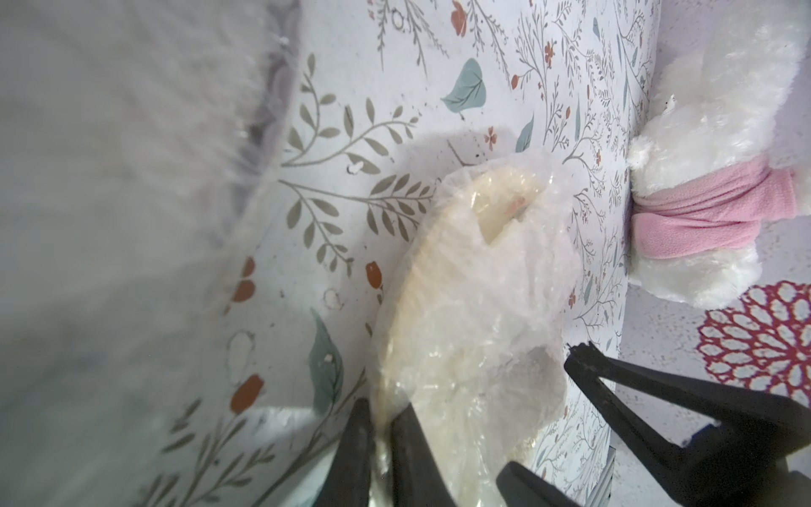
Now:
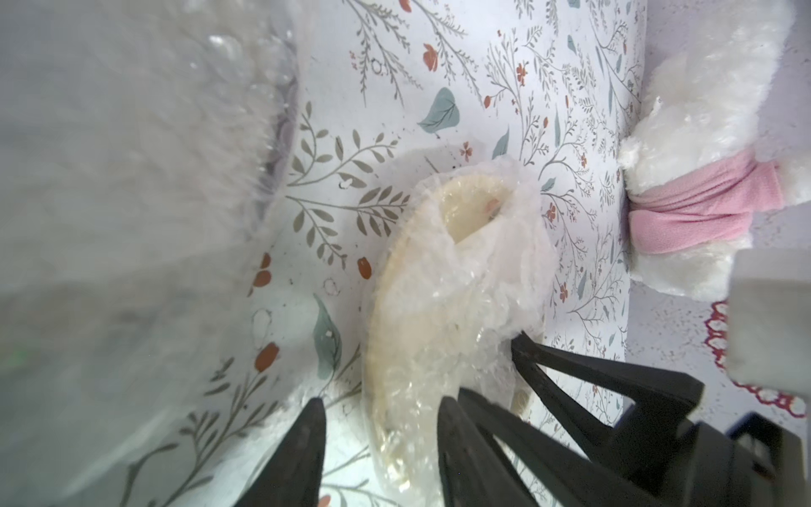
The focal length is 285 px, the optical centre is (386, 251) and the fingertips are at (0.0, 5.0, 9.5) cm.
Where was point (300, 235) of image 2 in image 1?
[296, 232]
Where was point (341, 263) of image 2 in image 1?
[346, 269]
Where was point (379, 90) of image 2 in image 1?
[399, 51]
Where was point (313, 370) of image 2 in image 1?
[307, 406]
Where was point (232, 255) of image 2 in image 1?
[193, 271]
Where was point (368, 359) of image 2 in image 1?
[376, 390]
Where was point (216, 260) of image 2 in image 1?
[169, 279]
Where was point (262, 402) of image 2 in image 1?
[240, 452]
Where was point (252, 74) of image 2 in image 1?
out of view
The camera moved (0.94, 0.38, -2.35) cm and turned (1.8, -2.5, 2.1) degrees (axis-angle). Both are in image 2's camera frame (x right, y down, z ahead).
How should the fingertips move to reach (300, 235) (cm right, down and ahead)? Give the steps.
Match in image 1: (296, 232)
Lens distortion: small
With the camera's turn undone = (296, 232) rotated by (-1.8, 2.5, -2.1) degrees = (309, 244)
Parallax in x = 309 - 300 = 9 px, too small to triangulate
Depth ≈ 10.2 cm
Right of the camera = (x - centre x) × depth / focal length = (300 - 386) × 10.2 / 285 = -3.1 cm
Down from the camera = (y - centre y) × depth / focal length = (235 - 251) × 10.2 / 285 = -0.6 cm
Offset = (right, down, depth) - fingertips = (-3.1, -0.6, 10.2) - (0.0, 5.0, 9.5) = (-3.1, -5.6, 0.7) cm
Would the fingertips close on that exact spot? no
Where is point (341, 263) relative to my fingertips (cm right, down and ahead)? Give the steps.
Match in image 1: (346, 269)
Lens distortion: small
With the camera's turn undone = (346, 269) rotated by (-1.8, 2.5, -2.1) degrees = (359, 279)
Parallax in x = 359 - 341 = 18 px
Pixels from centre = 359 - 386 = -27 px
Depth = (focal length × move right - pixels from centre × move ahead) / parallax = (285 × 0.94 - (-27) × (-2.35)) / 18 = (267.9 - 63.45) / 18 = 204.45 / 18 = 11.4 cm
Right of the camera = (x - centre x) × depth / focal length = (341 - 386) × 11.4 / 285 = -1.8 cm
Down from the camera = (y - centre y) × depth / focal length = (263 - 251) × 11.4 / 285 = 0.5 cm
Offset = (right, down, depth) - fingertips = (-1.8, 0.5, 11.4) - (0.0, 5.0, 9.5) = (-1.8, -4.5, 1.9) cm
Would the fingertips close on that exact spot? no
